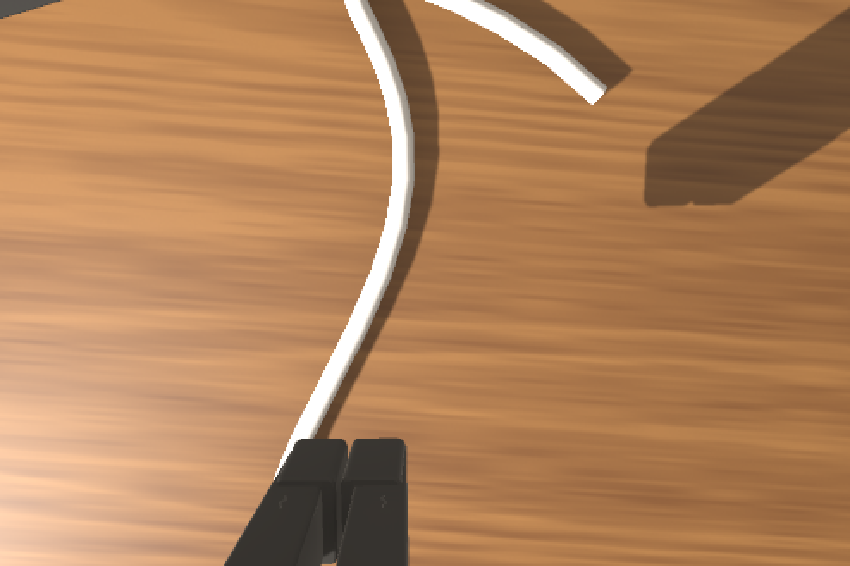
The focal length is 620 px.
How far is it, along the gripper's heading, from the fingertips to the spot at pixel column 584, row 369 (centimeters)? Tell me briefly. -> It's 5.7 centimetres.
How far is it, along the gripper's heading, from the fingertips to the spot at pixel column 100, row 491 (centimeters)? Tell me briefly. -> It's 5.4 centimetres.
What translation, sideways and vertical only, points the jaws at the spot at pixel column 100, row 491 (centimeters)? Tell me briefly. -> 8.2 centimetres left and 3.4 centimetres down should do it.
